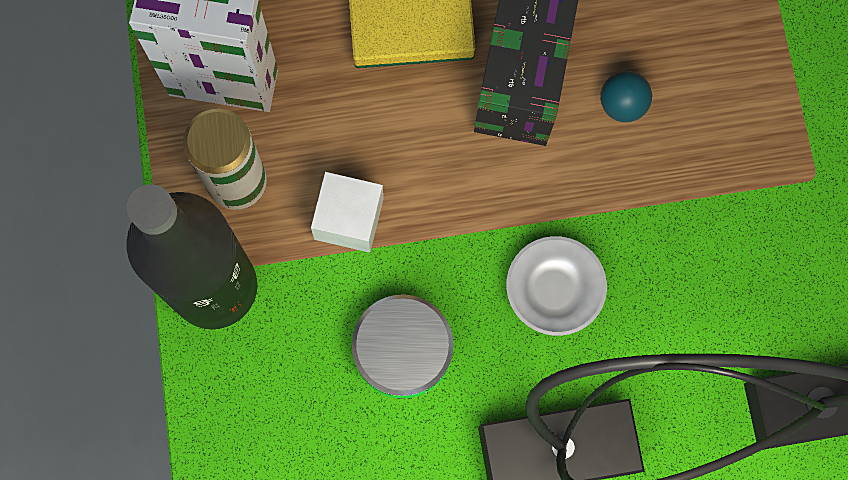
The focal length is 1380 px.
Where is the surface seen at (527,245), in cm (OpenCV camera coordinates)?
(8.8, 0.5, 117.8)

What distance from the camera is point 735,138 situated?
1.226 meters

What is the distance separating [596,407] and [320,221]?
27.5 cm

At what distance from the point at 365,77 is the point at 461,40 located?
0.303 ft

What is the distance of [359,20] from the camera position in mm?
1218

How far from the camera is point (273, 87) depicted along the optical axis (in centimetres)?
122.3

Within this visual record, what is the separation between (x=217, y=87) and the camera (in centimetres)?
117.8

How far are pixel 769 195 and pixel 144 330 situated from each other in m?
1.192

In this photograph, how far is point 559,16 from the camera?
1.150 m

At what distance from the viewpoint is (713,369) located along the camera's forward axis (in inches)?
35.63

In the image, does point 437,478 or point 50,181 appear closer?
point 437,478

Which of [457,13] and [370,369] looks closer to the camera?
[370,369]

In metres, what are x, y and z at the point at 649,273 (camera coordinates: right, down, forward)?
(0.196, 0.029, 1.201)

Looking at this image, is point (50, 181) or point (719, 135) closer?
point (719, 135)

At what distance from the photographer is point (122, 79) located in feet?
7.281

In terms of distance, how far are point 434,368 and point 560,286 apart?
0.446 feet

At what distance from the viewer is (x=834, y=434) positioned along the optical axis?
1134 mm
